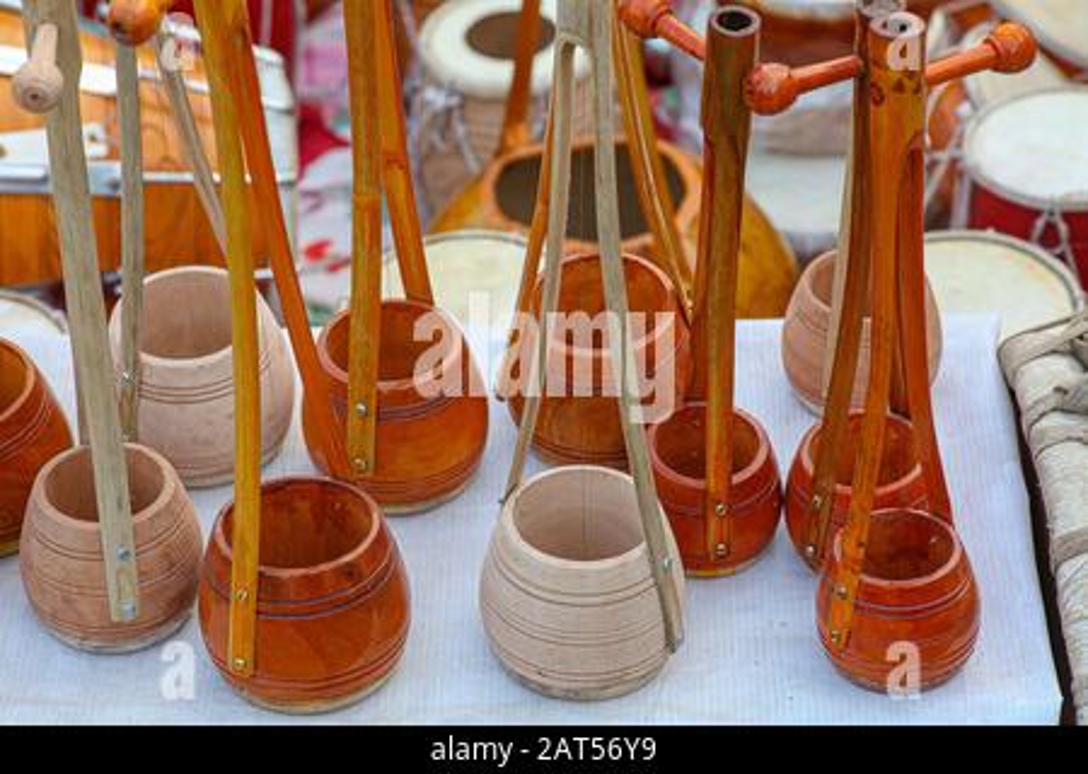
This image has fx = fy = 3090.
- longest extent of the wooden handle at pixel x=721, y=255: 0.36 m.
